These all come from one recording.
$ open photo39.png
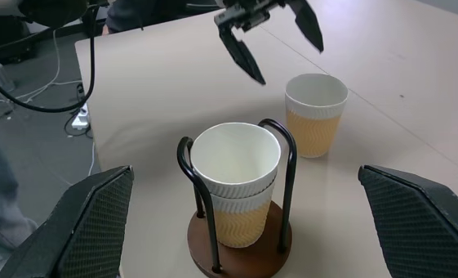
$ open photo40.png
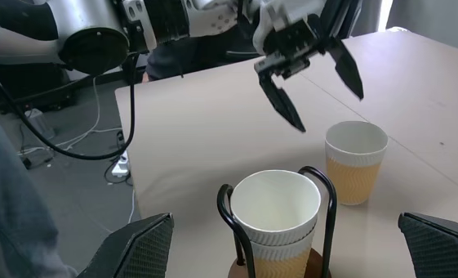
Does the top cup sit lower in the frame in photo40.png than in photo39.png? yes
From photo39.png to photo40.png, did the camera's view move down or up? up
